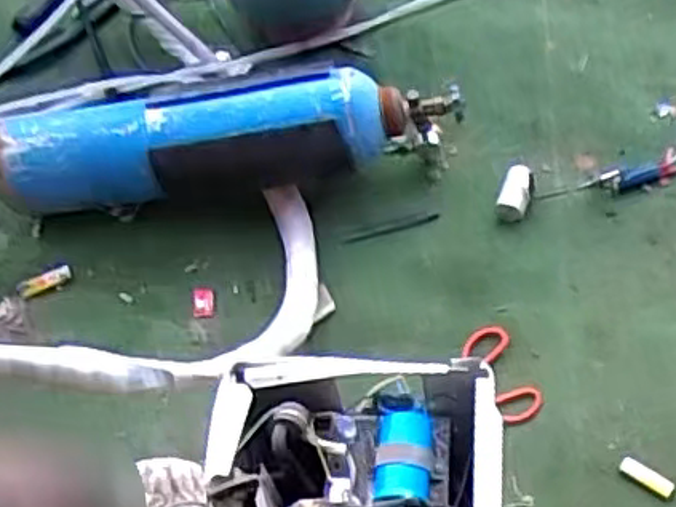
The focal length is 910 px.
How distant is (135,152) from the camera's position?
154.9 centimetres

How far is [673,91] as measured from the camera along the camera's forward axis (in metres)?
1.66

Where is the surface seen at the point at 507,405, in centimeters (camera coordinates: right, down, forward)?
(26.0, 23.3, 136.3)

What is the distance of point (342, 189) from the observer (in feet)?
5.21

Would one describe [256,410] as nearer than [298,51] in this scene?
Yes

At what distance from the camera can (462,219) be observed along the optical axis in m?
1.58

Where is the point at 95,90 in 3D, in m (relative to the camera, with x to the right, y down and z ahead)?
(-0.395, -0.266, 1.668)

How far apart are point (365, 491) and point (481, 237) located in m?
0.75

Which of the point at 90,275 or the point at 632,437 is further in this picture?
the point at 90,275

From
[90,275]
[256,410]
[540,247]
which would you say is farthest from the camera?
[90,275]

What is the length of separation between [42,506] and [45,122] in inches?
25.49

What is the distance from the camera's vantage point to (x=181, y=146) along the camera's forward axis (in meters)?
1.52

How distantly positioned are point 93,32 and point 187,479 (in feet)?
3.03

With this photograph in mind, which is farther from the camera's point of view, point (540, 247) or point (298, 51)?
point (298, 51)

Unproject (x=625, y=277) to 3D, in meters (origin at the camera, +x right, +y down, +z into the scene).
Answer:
(0.483, 0.037, 1.477)

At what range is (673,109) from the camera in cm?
163.3

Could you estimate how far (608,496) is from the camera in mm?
1271

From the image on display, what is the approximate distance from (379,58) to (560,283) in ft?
1.74

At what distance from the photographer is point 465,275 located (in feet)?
4.94

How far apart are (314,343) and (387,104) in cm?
41.4

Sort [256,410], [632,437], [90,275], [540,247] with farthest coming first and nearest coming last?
[90,275] → [540,247] → [632,437] → [256,410]

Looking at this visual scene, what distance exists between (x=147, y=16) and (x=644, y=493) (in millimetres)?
1257

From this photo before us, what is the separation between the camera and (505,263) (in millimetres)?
1512
